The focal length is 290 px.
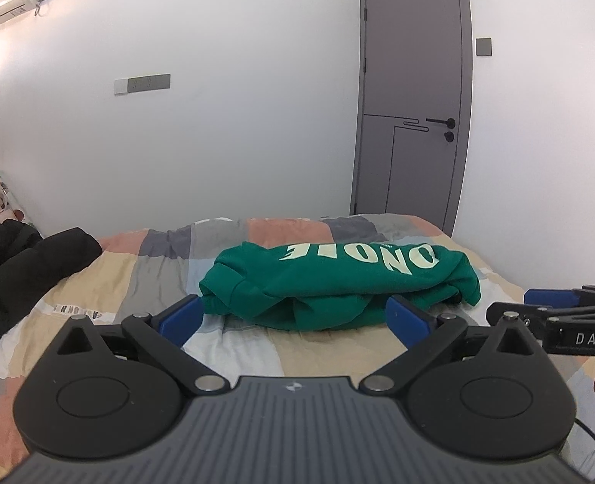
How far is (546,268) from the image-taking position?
32.50 inches

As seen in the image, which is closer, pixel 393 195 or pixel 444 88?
pixel 444 88

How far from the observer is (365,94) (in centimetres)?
180.3

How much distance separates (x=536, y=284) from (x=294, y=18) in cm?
199.5

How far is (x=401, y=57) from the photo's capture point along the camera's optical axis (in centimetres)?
141.1

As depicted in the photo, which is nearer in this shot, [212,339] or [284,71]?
[212,339]

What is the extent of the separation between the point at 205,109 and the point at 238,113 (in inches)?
8.30

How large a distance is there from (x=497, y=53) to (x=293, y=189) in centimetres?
154.3

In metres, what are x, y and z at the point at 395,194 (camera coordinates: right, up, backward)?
(0.598, 0.288, -1.696)

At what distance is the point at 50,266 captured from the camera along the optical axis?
52.0cm

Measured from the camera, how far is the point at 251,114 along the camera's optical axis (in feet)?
5.54

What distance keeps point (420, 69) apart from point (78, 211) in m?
2.22

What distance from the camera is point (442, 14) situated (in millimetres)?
1032

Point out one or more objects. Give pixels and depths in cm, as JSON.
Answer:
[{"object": "grey door", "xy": [411, 117], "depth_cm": 146.3}, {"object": "patchwork bed cover", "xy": [135, 282], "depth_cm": 62.9}, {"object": "green sweatshirt", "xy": [334, 286], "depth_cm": 52.3}]

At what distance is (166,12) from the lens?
117.7 centimetres

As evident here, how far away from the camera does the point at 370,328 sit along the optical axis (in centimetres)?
58.1

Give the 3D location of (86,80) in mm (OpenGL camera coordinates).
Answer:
(-1228, 940, -1163)

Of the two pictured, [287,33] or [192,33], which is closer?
[192,33]
